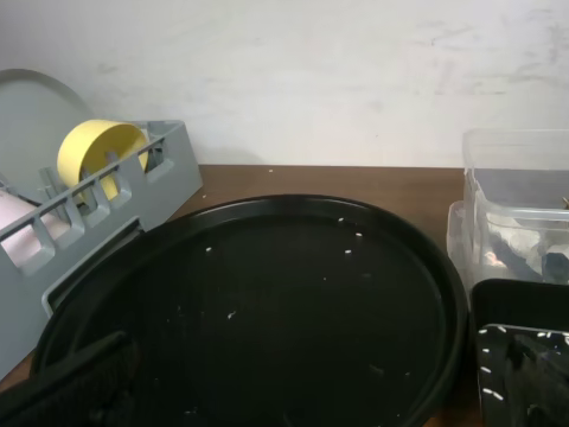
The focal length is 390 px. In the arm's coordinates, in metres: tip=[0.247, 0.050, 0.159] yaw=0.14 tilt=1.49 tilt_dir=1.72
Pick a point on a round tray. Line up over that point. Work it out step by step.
Round tray: pixel (262, 295)
Going straight down, the gripper lands: below the picture
Gap right in the picture ≈ -0.068 m
Gap up in the picture ≈ 0.216 m
Picture right, in the arm's axes = (cos(yaw), sin(yaw)) = (cos(0.14), sin(0.14)) = (0.990, 0.140)
Picture up, in the arm's axes = (-sin(yaw), cos(yaw)) = (-0.140, 0.990)
Move = gap right × picture right + gap up × picture up = -0.068 × (0.990, 0.140) + 0.216 × (-0.140, 0.990) = (-0.098, 0.204) m
Goal = tip + move = (0.247, 0.050) + (-0.098, 0.204) = (0.149, 0.254) m
Length of the move = √((-0.098)² + 0.204²) = 0.226 m
Lined up before the move (within 0.02 m)? 0.226 ≥ 0.02, so no
